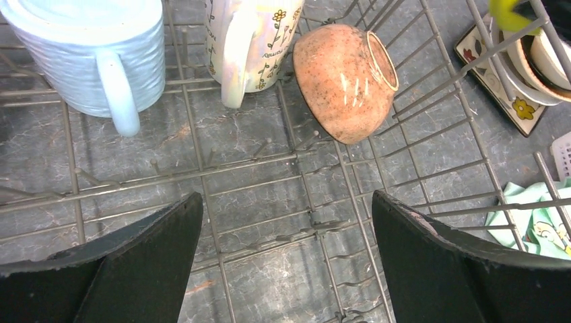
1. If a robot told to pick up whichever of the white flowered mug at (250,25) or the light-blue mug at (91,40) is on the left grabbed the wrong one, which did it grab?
the white flowered mug
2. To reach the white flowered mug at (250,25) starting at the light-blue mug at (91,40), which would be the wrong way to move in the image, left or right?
left
